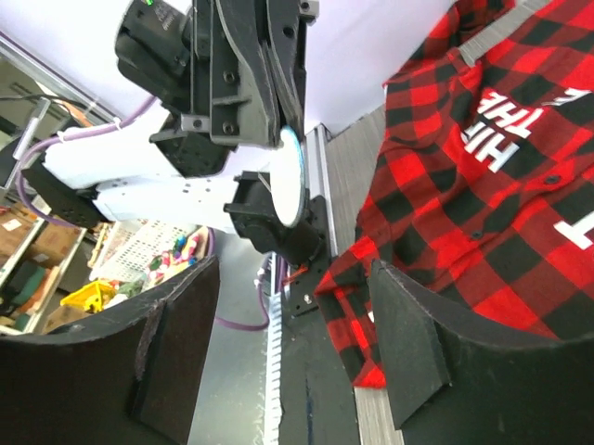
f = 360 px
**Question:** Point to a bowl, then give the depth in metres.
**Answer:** bowl not found

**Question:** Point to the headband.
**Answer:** not visible

